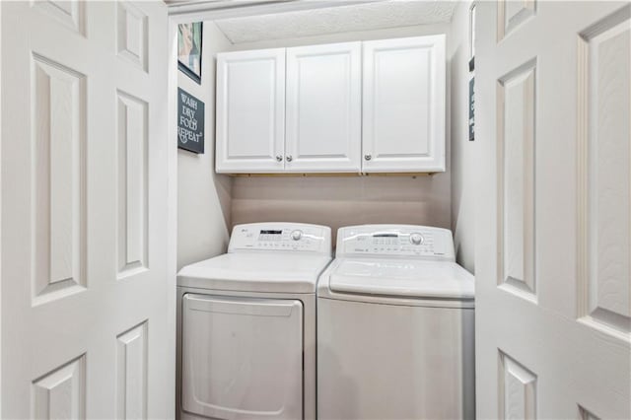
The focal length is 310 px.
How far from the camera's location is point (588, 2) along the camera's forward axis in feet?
1.87

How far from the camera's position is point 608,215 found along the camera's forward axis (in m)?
0.55

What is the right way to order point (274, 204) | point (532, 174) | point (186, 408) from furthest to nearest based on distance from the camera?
point (274, 204)
point (186, 408)
point (532, 174)

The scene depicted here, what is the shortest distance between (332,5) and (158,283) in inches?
50.7

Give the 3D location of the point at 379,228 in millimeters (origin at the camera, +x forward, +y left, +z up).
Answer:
(2008, -410, -118)

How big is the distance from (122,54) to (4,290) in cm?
73

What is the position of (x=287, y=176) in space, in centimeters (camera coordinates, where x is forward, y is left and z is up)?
(238, 21, 25)

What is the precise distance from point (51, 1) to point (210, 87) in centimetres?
139

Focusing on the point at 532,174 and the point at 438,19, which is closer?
the point at 532,174

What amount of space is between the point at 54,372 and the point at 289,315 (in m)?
0.81

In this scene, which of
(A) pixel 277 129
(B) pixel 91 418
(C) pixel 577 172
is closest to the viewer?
(C) pixel 577 172

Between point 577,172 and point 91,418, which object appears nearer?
point 577,172

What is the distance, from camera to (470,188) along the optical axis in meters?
1.69

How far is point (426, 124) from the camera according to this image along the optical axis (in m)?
1.86

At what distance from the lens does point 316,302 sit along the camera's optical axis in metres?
1.38

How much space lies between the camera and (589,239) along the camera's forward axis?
594 mm

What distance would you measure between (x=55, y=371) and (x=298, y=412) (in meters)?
0.97

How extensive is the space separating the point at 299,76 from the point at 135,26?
3.66 feet

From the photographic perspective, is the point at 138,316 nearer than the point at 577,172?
No

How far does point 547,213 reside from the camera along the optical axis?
2.23 ft

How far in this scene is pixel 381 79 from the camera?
1899 millimetres

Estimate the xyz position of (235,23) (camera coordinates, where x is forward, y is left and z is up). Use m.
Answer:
(2.12, 0.55, 1.27)

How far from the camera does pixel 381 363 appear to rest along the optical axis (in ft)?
4.25
